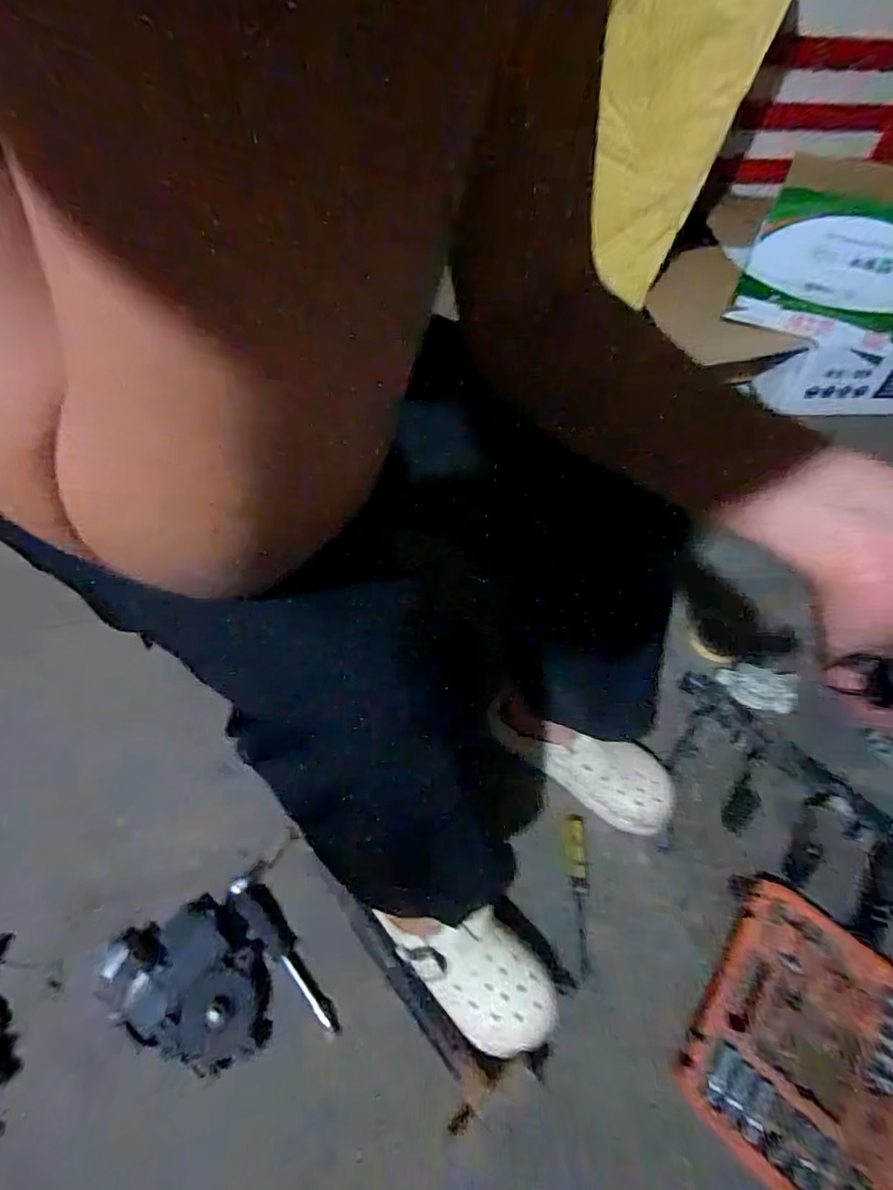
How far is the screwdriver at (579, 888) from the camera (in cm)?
60.4
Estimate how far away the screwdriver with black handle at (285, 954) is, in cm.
54.7
